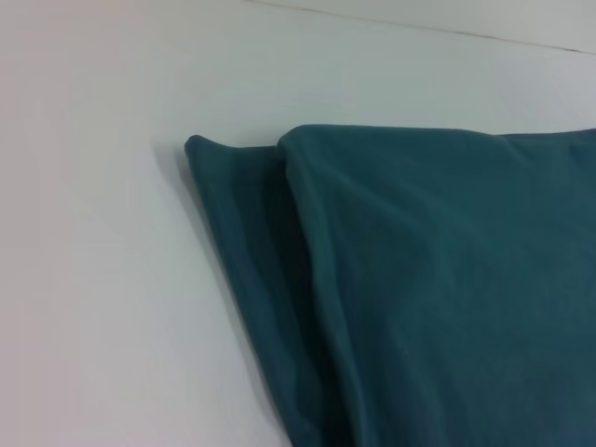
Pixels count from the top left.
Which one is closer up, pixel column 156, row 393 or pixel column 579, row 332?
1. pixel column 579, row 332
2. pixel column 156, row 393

2

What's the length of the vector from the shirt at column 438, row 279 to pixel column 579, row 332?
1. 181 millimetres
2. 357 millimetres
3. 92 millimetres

3

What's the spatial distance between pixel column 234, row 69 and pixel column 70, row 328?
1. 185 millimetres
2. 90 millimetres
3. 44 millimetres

1

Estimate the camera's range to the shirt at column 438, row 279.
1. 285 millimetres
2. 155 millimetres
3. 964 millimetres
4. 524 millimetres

1

